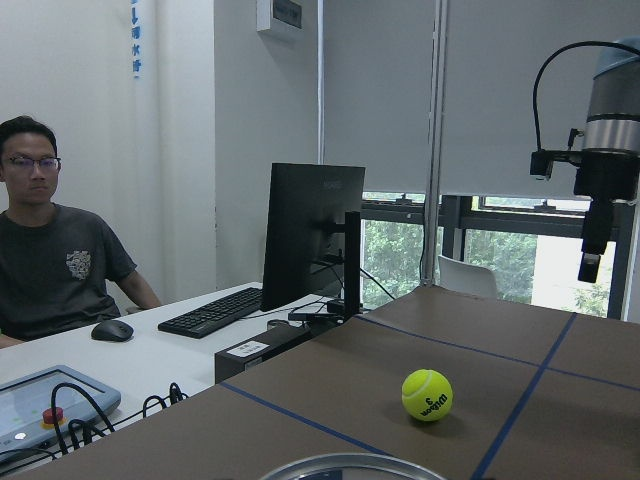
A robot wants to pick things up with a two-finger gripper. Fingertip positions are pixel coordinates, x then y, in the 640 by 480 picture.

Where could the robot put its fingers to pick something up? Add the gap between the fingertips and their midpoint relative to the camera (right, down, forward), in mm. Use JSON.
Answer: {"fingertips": [[396, 397], [456, 393]], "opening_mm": 88, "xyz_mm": [146, 210, 634]}

